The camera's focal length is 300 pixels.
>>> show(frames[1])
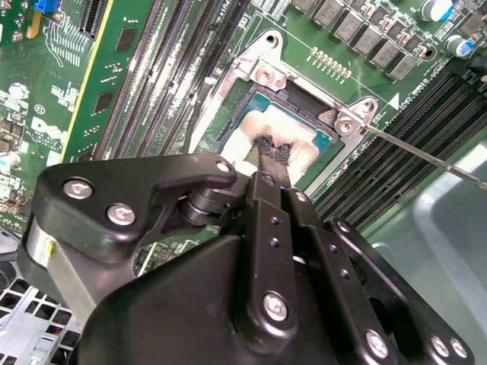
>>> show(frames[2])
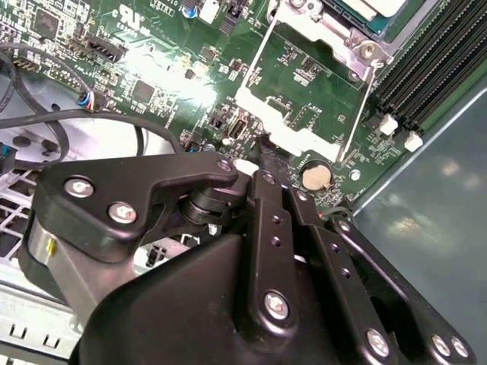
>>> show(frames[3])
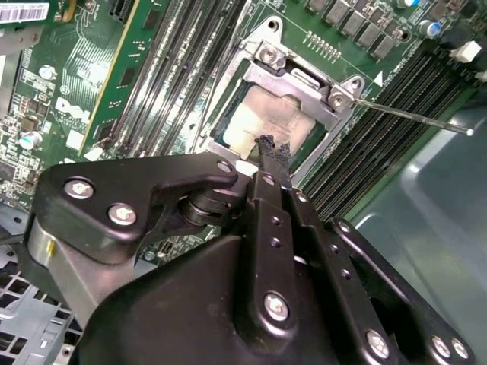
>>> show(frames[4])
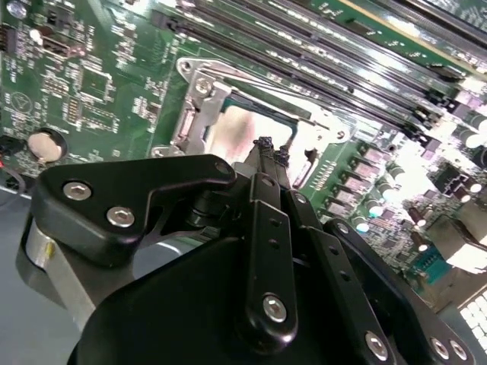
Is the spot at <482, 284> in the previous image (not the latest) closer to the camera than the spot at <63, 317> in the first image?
Yes.
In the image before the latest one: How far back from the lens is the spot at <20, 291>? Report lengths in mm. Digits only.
231
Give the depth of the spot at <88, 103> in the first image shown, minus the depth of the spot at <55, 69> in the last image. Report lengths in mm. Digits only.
-44
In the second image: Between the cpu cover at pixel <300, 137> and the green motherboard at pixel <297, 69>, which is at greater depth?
green motherboard
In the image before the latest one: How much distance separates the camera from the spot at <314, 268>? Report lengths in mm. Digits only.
89
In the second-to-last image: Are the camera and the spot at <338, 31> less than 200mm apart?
Yes.
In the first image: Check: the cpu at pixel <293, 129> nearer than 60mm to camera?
No.
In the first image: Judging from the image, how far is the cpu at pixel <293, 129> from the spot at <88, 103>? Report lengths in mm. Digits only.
90
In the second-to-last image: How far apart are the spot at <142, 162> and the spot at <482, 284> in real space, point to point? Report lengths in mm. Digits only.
147
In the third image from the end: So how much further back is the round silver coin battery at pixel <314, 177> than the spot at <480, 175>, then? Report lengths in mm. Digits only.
54
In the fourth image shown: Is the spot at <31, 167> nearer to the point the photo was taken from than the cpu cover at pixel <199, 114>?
No.
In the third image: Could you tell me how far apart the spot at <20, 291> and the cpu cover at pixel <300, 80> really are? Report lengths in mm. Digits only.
256
